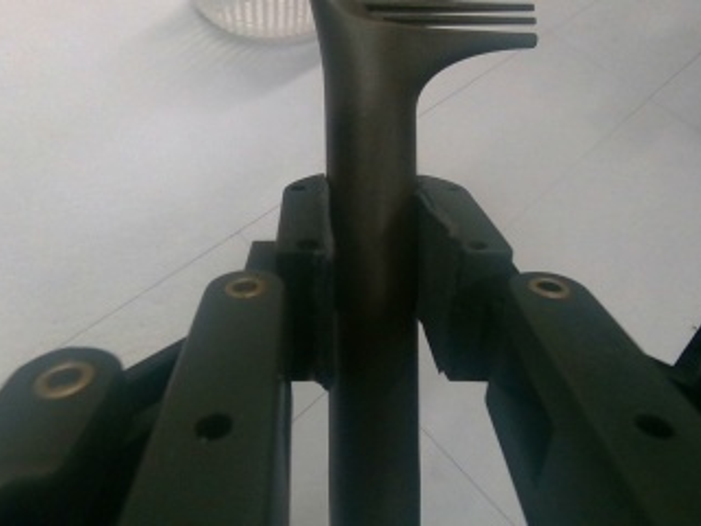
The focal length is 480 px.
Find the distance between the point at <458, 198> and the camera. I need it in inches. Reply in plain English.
Seen from the camera, the point at <458, 198> lies at a depth of 4in.

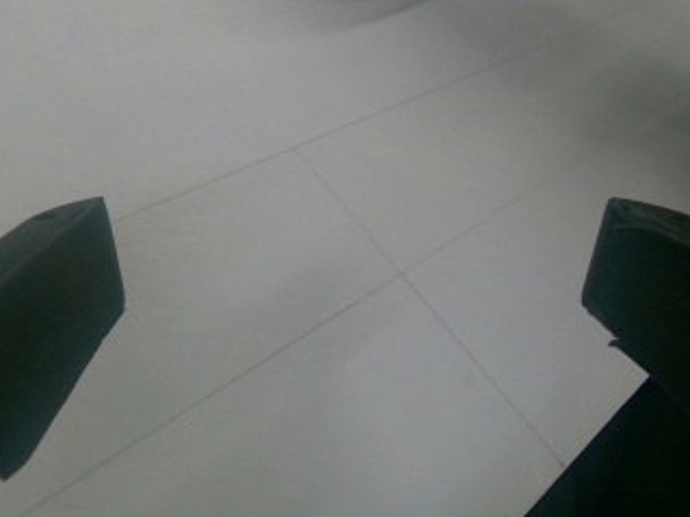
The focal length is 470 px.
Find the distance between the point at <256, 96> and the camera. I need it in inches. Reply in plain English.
Seen from the camera, the point at <256, 96> lies at a depth of 11in.

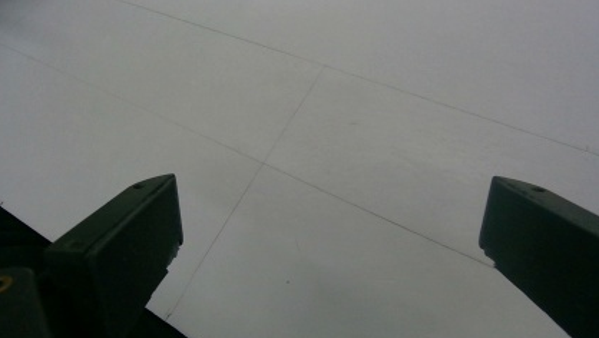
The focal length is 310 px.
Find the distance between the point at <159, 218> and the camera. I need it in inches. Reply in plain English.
Seen from the camera, the point at <159, 218> lies at a depth of 3in.

